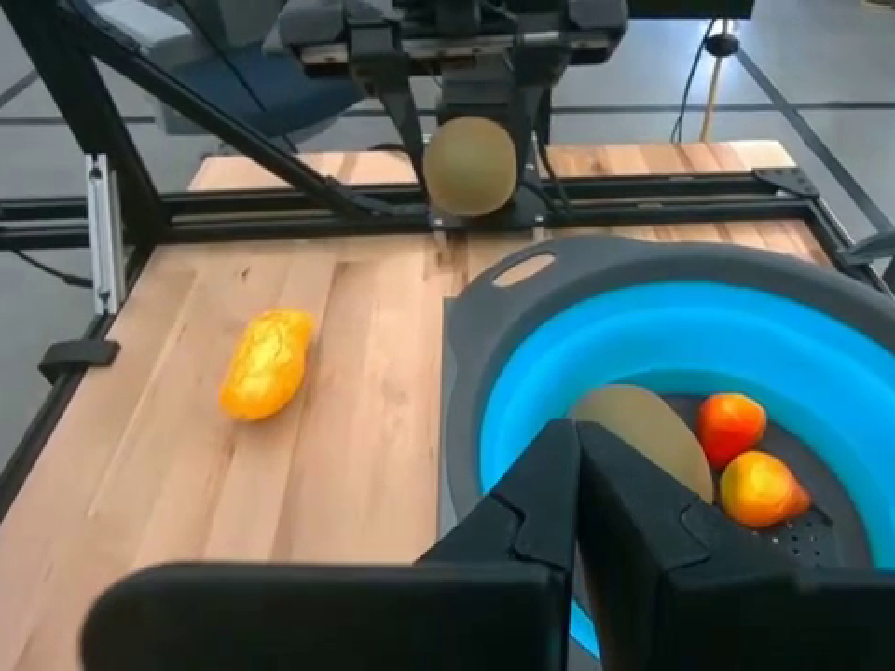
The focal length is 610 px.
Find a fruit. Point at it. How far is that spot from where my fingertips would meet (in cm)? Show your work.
Where the fingertips would meet: pixel (584, 440), depth ≈ 10.9 cm
Fruit: pixel (761, 492), depth ≈ 25.7 cm
Forward = object depth − fingertip depth = 25.7 − 10.9 = 14.8 cm
Right of the fingertips ≈ 9.0 cm
Down from the fingertips ≈ 4.8 cm
Distance = √(forward² + right² + down²) = √(14.8² + 9.0² + 4.8²) = 18.0 cm
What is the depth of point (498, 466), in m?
0.219
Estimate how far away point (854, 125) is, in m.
2.673
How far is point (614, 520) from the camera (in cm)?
7.5
